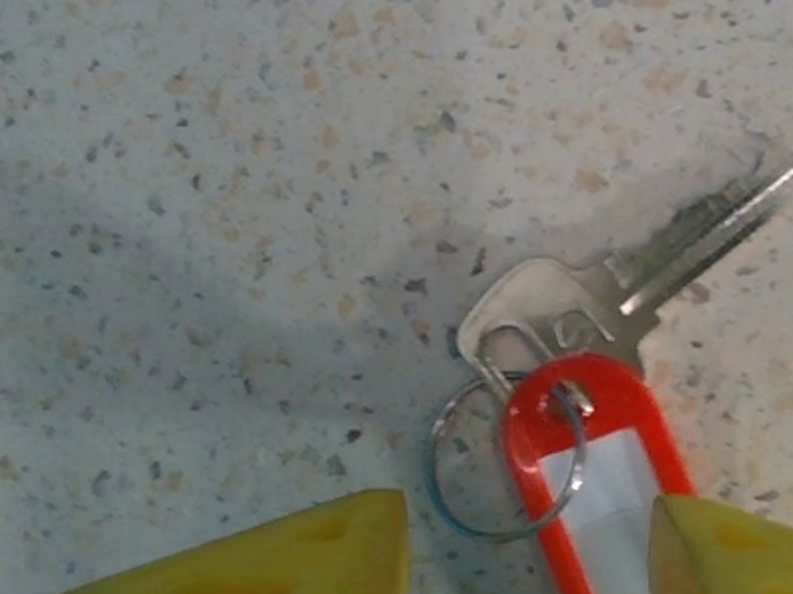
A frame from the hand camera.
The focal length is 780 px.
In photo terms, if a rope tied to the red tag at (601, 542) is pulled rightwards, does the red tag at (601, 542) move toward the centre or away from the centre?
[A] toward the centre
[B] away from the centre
[B] away from the centre
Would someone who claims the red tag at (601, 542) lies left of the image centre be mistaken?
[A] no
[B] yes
[B] yes
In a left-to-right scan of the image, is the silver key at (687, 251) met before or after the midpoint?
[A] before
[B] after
[B] after
